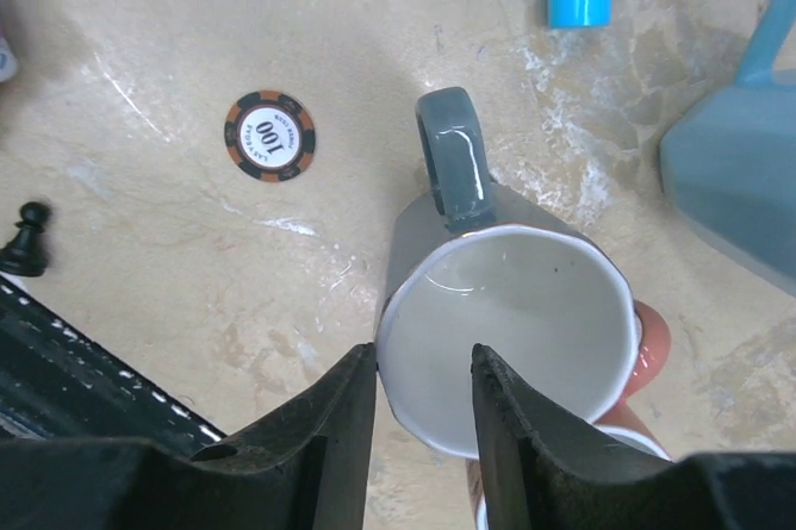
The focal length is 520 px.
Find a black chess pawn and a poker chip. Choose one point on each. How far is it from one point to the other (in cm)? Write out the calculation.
Black chess pawn: at (24, 238), depth ~ 23.1 cm
Poker chip: at (269, 136), depth ~ 23.1 cm
Gap across the image ~ 12.0 cm
Depth gap = 23.1 - 23.1 = 0.0 cm
Straight-line distance = sqrt(gap across the image**2 + depth gap**2) = sqrt(12.0**2 + 0.0**2) = 12.0 cm
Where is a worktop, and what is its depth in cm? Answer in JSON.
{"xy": [151, 310], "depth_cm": 26.0}
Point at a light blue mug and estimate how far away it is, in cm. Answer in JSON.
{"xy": [747, 156], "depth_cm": 17.8}
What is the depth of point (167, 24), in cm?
21.2
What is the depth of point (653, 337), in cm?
20.3
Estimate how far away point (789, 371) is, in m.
0.315
